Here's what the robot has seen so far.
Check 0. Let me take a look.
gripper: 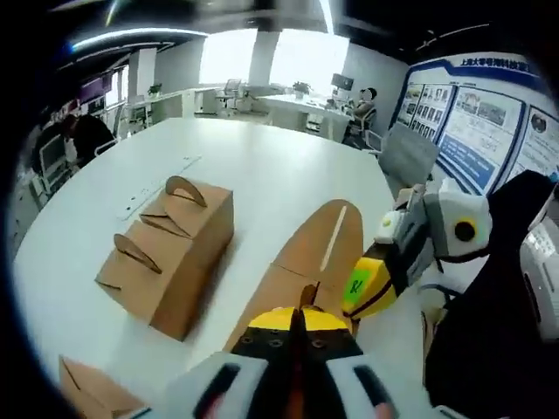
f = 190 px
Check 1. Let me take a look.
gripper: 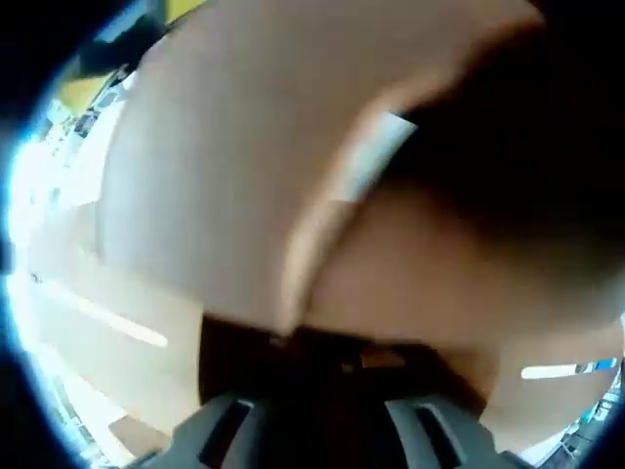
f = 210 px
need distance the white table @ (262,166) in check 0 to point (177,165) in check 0 0.238m
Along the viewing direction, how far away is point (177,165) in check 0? 0.411m
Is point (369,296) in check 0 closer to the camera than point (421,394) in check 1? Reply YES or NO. NO
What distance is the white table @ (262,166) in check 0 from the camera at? 0.465m
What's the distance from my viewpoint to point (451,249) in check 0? 0.139m
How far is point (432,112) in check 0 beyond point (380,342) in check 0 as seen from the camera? 1.494m
